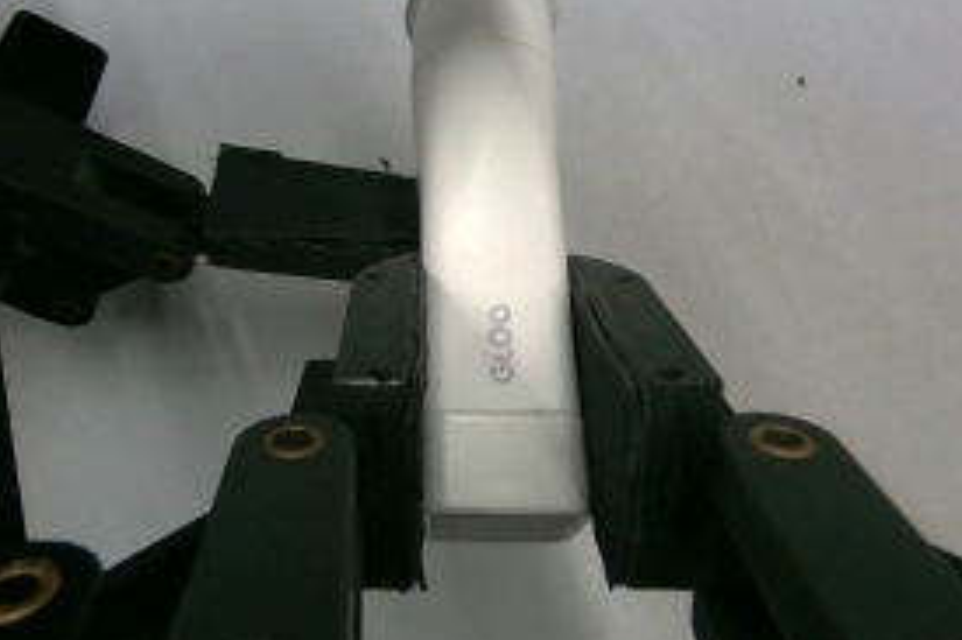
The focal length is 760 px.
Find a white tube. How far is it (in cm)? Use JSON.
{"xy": [491, 253], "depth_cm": 8.4}
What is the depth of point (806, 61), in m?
0.186
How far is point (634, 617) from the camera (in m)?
0.132
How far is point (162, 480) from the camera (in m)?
0.151
